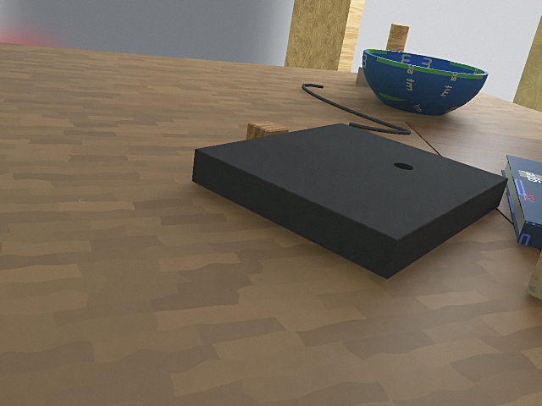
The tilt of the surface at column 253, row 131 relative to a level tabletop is 89 degrees.
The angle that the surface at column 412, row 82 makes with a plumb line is 18 degrees.
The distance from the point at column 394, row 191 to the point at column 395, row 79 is 33.9 centimetres.
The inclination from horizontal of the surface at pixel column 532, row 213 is 0 degrees.
